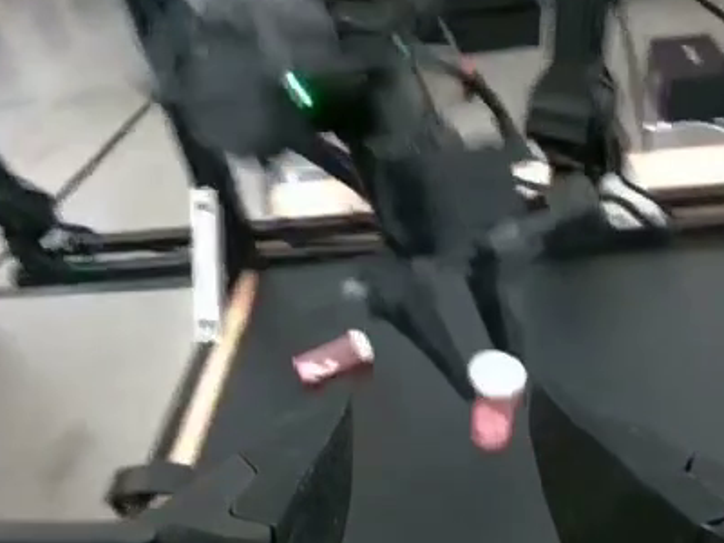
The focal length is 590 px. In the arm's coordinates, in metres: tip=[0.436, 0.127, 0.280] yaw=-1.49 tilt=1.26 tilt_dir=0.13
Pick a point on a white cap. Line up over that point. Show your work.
White cap: at (496, 371)
Spot straight below the gripper: below the image
Gap right in the image ≈ 0.026 m
Gap up in the image ≈ 0.144 m
Image right, in the arm's axes = (cos(yaw), sin(yaw)) = (cos(-1.49), sin(-1.49)) = (0.081, -0.997)
Image up, in the arm's axes = (-sin(yaw), cos(yaw)) = (0.997, 0.081)
Move = gap right · image right + gap up · image up = 0.026 · (0.081, -0.997) + 0.144 · (0.997, 0.081) = (0.146, -0.014) m
New position = tip + move = (0.436, 0.127) + (0.146, -0.014) = (0.582, 0.113) m
Distance to move = √(0.146² + (-0.014)²) = 0.147 m
Lined up before moving (within 0.02 m)? 0.147 ≥ 0.02, so no
